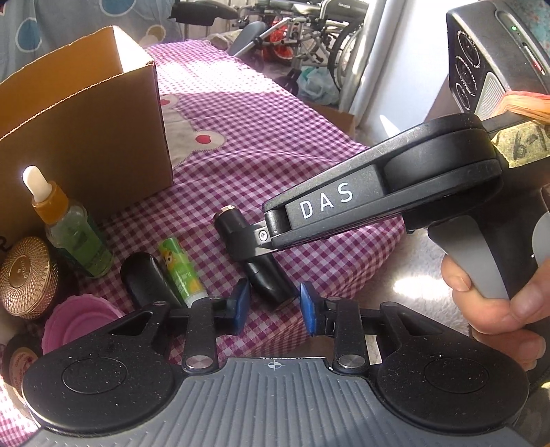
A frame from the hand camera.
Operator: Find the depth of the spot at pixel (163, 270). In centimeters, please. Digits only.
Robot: 15.4
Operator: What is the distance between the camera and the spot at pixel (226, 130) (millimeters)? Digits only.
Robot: 246
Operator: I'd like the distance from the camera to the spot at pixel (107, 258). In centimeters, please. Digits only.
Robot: 14.8
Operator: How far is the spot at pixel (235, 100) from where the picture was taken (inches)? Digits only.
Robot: 11.1
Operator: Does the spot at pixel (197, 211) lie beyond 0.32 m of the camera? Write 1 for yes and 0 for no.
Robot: 0
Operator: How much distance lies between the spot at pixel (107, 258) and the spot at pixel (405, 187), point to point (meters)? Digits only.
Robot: 0.175
